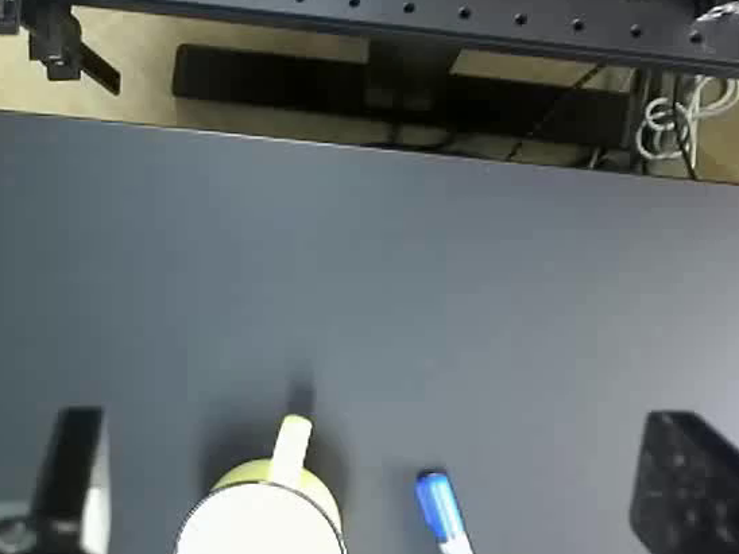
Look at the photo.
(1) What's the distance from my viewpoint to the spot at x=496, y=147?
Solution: Approx. 135.0 cm
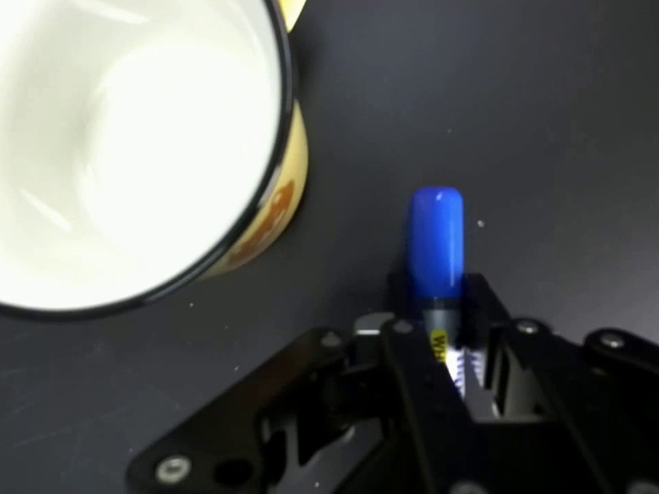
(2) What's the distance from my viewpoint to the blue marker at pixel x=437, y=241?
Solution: Approx. 16.4 cm
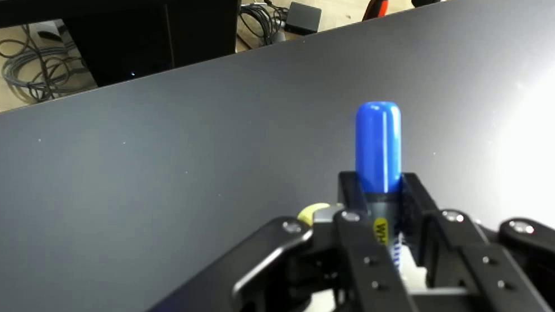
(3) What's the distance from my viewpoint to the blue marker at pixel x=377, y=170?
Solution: Approx. 16.3 cm
